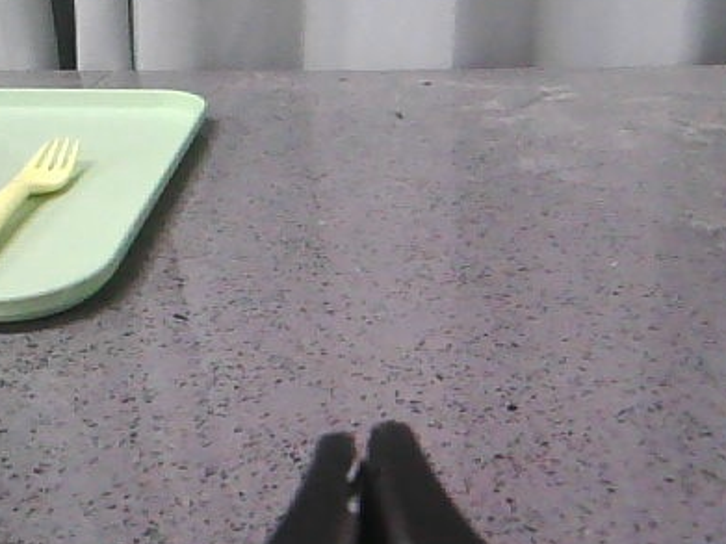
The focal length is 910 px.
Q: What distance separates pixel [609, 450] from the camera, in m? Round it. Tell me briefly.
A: Pixel [609, 450] is at a depth of 0.26 m.
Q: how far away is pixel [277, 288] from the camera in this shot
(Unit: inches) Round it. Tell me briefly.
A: Pixel [277, 288] lies at roughly 14 in from the camera.
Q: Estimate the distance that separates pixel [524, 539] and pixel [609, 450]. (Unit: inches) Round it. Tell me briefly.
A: Straight-line distance, pixel [524, 539] to pixel [609, 450]: 2 in.
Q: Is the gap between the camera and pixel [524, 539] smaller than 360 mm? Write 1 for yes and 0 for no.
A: 1
